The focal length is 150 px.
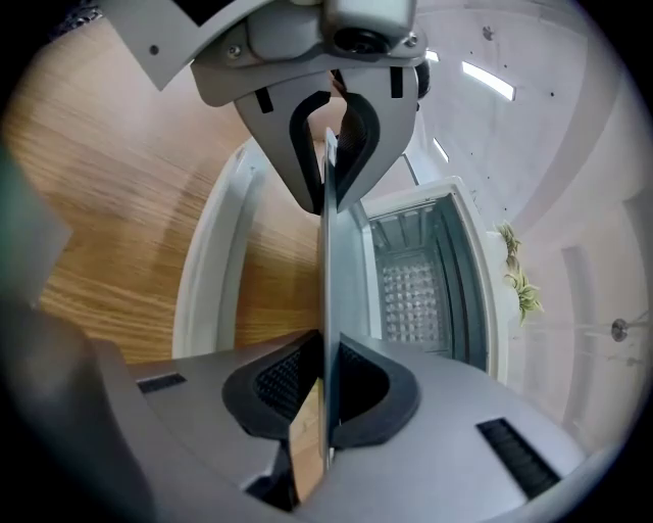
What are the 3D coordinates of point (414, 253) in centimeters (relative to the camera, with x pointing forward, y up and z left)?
(42.6, 1.4, -26.2)

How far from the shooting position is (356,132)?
8.2 centimetres

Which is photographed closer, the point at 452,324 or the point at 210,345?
the point at 210,345

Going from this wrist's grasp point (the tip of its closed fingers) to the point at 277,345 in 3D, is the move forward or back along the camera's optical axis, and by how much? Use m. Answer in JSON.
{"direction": "back", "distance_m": 0.028}

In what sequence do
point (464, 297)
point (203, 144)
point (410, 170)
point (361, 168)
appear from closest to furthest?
point (361, 168) < point (203, 144) < point (464, 297) < point (410, 170)

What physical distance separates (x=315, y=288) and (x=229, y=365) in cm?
18.7

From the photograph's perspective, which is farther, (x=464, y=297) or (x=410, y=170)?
(x=410, y=170)

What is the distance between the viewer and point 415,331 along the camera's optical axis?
0.364 m

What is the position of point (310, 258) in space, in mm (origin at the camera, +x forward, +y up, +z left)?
(238, -1, 26)

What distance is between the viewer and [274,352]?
0.068 meters

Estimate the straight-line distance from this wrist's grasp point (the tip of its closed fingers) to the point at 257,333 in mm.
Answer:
74

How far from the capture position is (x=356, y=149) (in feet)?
0.277

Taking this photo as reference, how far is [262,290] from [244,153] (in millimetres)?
131

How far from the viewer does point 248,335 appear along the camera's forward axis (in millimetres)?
129

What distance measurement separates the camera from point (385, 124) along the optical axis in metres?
0.061

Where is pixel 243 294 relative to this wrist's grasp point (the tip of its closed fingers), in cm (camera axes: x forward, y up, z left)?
(2.7, 1.9, 7.3)

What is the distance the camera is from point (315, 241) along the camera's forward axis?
0.852 ft

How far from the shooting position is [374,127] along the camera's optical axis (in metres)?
0.064

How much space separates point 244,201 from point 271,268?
0.282 feet

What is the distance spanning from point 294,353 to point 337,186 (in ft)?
0.367

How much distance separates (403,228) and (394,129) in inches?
11.12

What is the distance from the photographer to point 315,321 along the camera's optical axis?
22.0cm

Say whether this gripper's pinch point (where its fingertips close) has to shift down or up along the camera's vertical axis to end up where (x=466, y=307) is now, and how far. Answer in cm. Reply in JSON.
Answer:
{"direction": "down", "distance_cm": 2.7}

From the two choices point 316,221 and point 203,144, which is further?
point 316,221

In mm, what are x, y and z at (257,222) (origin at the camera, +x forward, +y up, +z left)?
(163, 41, 79)

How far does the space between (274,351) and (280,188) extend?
20.4 cm

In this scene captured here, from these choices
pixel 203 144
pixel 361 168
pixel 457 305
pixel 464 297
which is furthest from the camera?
pixel 457 305
